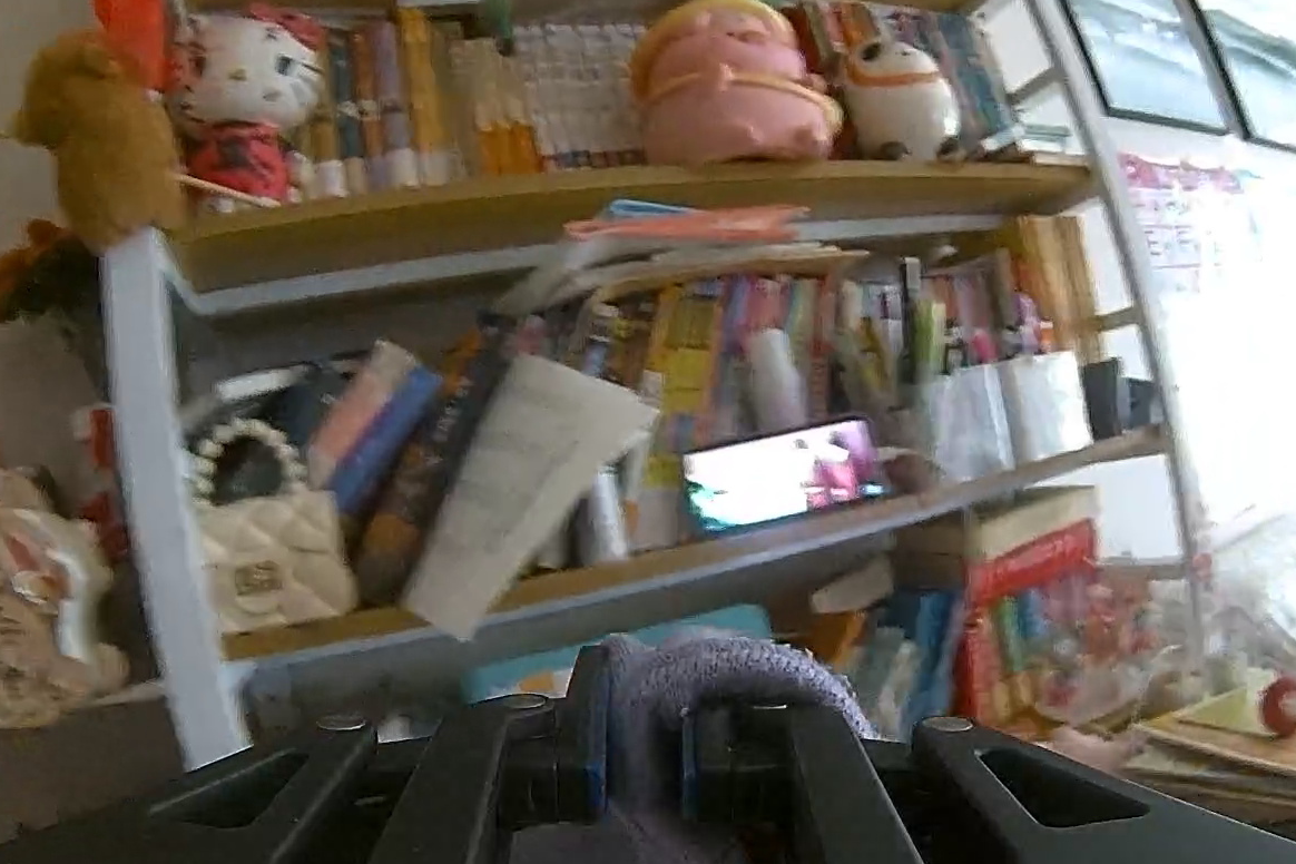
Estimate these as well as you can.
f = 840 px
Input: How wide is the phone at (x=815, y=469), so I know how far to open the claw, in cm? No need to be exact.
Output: Roughly 7 centimetres.
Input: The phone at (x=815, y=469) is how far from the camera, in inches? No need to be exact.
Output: It's about 25 inches away.
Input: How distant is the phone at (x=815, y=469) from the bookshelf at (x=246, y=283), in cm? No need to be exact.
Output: Roughly 48 centimetres in a straight line.
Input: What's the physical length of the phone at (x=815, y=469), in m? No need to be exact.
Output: That's around 0.15 metres.
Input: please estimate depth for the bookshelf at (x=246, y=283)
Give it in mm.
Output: That's 600 millimetres.
